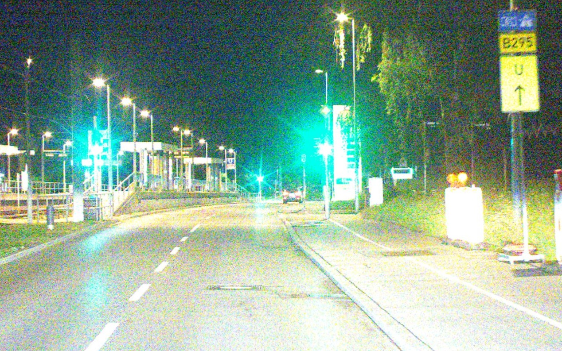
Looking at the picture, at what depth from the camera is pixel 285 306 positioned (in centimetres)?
1866

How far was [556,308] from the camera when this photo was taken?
16921mm

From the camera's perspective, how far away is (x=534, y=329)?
48.6 ft

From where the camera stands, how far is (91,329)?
15724 mm

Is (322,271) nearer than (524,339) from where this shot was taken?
No

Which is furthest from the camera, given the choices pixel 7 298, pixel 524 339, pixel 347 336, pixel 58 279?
pixel 58 279

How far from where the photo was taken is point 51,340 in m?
14.9

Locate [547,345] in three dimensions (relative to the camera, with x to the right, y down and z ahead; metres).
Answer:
(2.35, 1.49, 13.41)

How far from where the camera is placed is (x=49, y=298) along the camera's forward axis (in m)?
19.6

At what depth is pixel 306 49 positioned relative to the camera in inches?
3037

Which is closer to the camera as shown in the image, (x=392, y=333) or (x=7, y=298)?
(x=392, y=333)

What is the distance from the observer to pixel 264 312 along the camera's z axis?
17.9 meters

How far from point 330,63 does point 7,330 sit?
61875 mm

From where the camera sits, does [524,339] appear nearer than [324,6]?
Yes

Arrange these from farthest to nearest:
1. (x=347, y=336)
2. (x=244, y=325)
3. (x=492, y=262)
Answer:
1. (x=492, y=262)
2. (x=244, y=325)
3. (x=347, y=336)

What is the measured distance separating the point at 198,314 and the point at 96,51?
30.9m

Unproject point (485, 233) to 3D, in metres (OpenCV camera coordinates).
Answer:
(3.91, 1.10, 29.17)

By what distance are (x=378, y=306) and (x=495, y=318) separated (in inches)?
82.4

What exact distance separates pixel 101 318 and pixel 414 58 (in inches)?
1849

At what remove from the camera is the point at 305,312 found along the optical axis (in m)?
18.1

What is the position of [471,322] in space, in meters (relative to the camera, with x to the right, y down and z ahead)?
(1.95, 1.51, 15.60)

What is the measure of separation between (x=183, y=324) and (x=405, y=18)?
1830 inches

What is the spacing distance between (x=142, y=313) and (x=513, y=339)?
17.5ft
